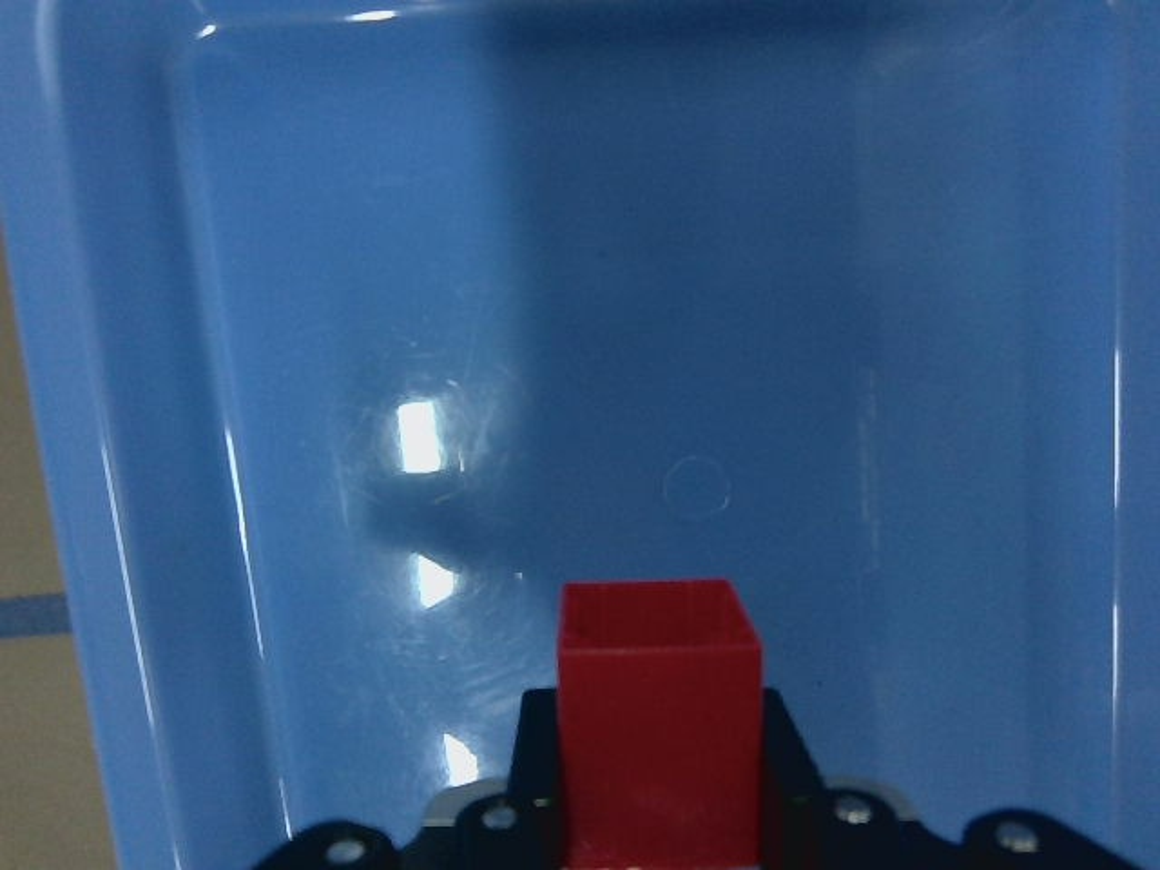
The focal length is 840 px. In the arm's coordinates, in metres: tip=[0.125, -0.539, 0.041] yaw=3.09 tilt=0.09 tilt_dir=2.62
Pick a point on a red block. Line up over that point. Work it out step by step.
Red block: pixel (657, 718)
Where the gripper would land: (649, 738)
Gap right in the picture ≈ -0.003 m
Gap up in the picture ≈ 0.017 m
Picture right, in the arm's axes = (cos(yaw), sin(yaw)) = (cos(3.09), sin(3.09)) = (-0.999, 0.052)
Picture up, in the arm's axes = (-sin(yaw), cos(yaw)) = (-0.052, -0.999)
Move = gap right × picture right + gap up × picture up = -0.003 × (-0.999, 0.052) + 0.017 × (-0.052, -0.999) = (0.002, -0.017) m
Goal = tip + move = (0.125, -0.539) + (0.002, -0.017) = (0.127, -0.556) m
Length of the move = √(0.002² + (-0.017)²) = 0.017 m
Lined up to begin with (within 0.02 m)? 0.017 < 0.02, so yes
